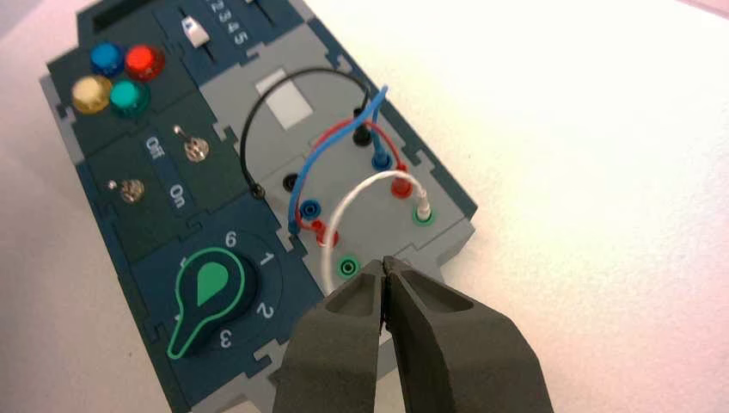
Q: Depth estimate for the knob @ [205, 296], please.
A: The distance from the camera to the knob @ [205, 296] is 21.4cm.
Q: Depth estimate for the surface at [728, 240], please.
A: The distance from the camera to the surface at [728, 240] is 26.6cm.
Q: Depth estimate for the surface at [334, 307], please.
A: The distance from the camera to the surface at [334, 307] is 9.1cm.
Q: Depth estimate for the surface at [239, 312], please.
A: The distance from the camera to the surface at [239, 312] is 22.2cm.
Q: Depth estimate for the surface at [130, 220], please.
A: The distance from the camera to the surface at [130, 220] is 25.8cm.
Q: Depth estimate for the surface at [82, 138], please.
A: The distance from the camera to the surface at [82, 138] is 28.5cm.
